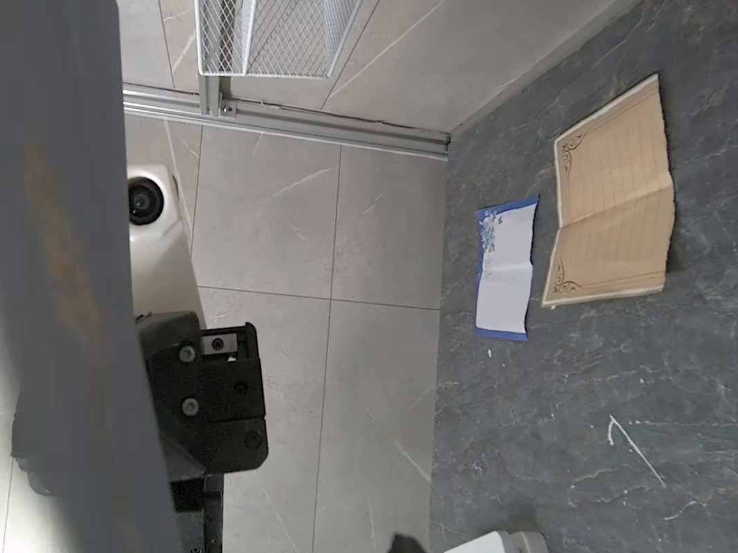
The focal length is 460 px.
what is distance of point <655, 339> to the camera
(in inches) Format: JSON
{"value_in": 17.6}
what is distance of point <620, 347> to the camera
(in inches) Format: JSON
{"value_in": 18.7}
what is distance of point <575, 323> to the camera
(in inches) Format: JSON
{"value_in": 20.8}
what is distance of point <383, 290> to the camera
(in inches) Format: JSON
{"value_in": 33.5}
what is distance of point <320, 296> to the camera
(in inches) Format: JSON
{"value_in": 32.0}
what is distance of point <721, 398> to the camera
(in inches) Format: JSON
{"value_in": 15.5}
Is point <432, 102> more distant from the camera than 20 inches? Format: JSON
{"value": true}
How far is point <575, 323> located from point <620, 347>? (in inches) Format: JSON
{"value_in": 2.3}
